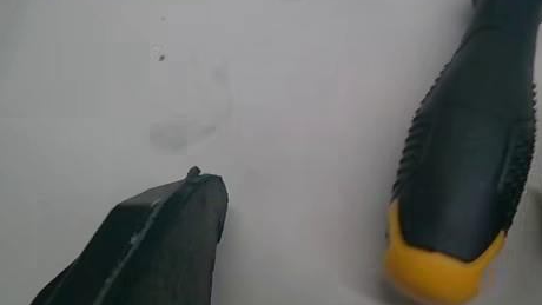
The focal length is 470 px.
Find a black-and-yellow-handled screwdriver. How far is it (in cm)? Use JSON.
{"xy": [467, 151], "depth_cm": 8.7}
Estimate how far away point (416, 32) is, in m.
0.123
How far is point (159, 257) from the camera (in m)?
0.066
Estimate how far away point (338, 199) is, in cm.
11.2
